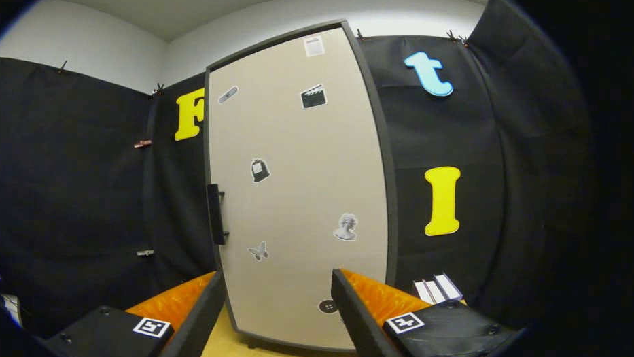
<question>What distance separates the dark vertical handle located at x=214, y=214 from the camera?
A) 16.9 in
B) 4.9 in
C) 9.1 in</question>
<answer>A</answer>
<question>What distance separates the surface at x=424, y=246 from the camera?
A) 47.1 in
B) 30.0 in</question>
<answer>B</answer>
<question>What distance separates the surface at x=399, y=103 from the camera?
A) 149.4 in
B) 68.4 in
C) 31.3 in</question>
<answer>C</answer>
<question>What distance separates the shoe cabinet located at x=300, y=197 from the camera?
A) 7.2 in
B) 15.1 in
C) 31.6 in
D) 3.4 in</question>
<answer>B</answer>
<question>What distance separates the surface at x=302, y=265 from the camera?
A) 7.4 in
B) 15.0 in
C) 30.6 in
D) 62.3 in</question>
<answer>B</answer>
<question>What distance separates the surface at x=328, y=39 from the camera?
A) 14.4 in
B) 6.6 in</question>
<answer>A</answer>
